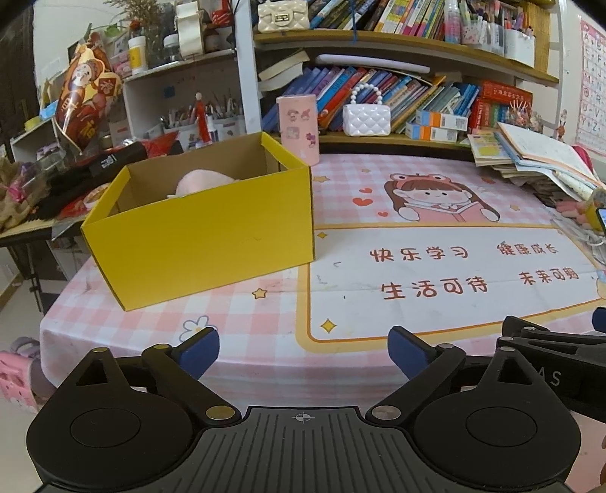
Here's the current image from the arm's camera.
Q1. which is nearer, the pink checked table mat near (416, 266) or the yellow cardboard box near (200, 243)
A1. the yellow cardboard box

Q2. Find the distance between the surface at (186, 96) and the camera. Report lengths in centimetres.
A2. about 84.0 centimetres

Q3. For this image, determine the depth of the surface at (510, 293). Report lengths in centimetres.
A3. about 27.1 centimetres

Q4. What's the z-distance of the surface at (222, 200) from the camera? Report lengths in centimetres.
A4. about 25.0 centimetres

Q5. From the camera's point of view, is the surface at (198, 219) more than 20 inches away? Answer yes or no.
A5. no

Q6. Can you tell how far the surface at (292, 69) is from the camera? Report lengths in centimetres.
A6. about 60.0 centimetres

